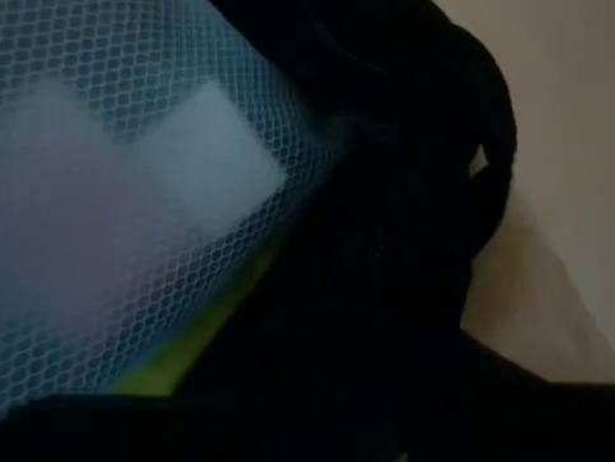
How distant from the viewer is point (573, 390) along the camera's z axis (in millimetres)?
36

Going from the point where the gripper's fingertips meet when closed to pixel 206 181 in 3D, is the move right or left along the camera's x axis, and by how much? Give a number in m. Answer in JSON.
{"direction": "left", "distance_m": 0.046}

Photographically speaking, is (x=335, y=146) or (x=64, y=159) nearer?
(x=64, y=159)

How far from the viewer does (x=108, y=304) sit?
5.10 inches

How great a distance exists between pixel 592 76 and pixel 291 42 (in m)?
0.119

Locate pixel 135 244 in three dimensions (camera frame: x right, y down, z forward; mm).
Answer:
(-54, 4, 131)

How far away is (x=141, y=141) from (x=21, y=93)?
1.34 inches

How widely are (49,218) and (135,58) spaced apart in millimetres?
55

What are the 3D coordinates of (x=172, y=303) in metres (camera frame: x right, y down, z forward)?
(-0.045, 0.024, 0.139)

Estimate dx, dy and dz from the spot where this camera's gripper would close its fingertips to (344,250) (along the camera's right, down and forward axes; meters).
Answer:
(0.000, -0.013, 0.043)

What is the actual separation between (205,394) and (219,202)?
0.069 metres

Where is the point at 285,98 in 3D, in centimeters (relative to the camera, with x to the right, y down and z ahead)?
(-0.8, -4.7, 14.9)

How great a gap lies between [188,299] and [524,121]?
5.81 inches

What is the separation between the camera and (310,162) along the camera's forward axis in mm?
150

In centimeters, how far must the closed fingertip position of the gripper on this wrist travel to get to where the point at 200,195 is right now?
6.4

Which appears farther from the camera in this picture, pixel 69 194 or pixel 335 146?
pixel 335 146

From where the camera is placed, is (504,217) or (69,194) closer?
(69,194)

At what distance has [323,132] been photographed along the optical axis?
0.506 ft

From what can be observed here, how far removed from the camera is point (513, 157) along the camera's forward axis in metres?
0.156

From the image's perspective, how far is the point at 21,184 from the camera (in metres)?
0.120

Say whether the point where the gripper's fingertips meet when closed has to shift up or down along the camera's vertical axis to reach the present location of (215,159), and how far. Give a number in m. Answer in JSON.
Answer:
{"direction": "up", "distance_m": 0.044}

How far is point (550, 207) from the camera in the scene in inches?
5.94

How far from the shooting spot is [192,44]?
13.7 centimetres

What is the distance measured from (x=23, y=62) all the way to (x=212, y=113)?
5.4 centimetres

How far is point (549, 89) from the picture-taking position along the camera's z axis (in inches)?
6.53
